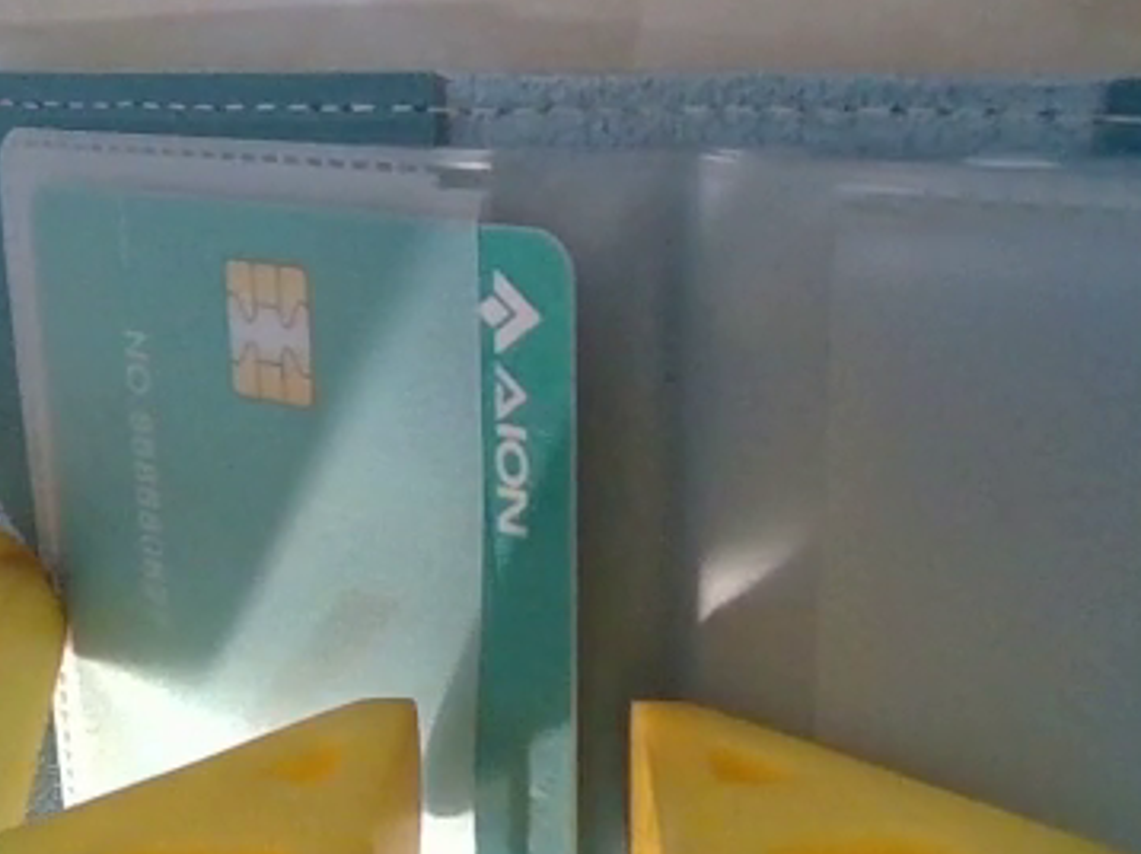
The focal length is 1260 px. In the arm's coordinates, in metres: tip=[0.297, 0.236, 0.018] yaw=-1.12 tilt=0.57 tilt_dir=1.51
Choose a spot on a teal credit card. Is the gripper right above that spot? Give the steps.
Teal credit card: pixel (304, 406)
Spot straight below the gripper: (528, 764)
Offset right in the image ≈ -0.020 m
Offset up in the image ≈ 0.026 m
Image right, in the arm's axes = (cos(yaw), sin(yaw)) = (cos(-1.12), sin(-1.12)) = (0.436, -0.900)
Image up, in the arm's axes = (-sin(yaw), cos(yaw)) = (0.900, 0.436)
Move = offset right × image right + offset up × image up = -0.020 × (0.436, -0.900) + 0.026 × (0.900, 0.436) = (0.015, 0.029) m
New position = tip + move = (0.297, 0.236) + (0.015, 0.029) = (0.312, 0.265) m
Distance to move = √(0.015² + 0.029²) = 0.033 m
Lined up (within 0.02 m)? 0.033 ≥ 0.02, so no
